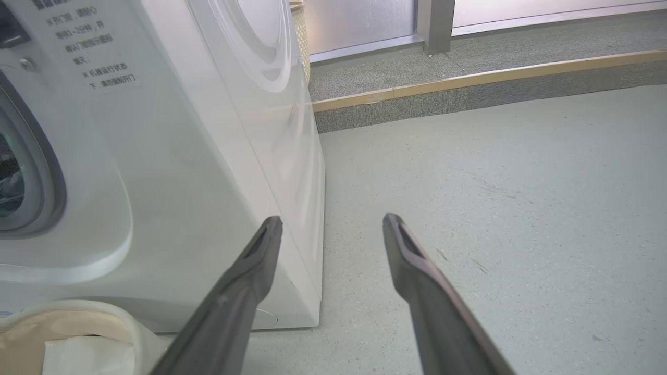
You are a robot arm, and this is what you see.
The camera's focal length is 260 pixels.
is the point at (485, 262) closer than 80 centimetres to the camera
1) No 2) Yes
2

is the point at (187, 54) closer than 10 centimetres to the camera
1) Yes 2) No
2

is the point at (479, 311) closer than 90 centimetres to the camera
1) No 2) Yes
2

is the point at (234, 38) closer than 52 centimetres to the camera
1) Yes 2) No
1

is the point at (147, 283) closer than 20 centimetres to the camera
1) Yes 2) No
2

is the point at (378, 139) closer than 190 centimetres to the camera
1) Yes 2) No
1

